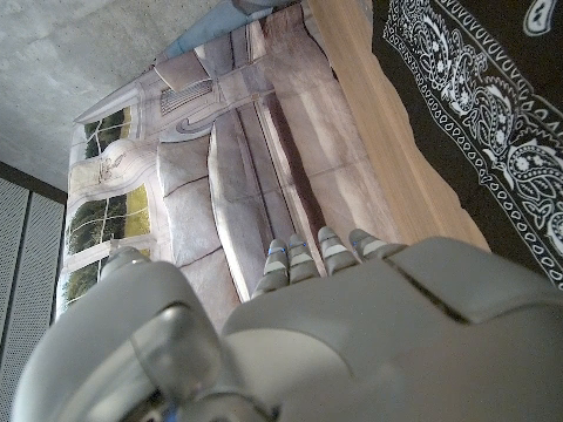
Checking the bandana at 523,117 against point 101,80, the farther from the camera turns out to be point 101,80.
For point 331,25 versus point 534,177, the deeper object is point 331,25.
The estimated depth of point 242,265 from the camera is 55.3 cm.
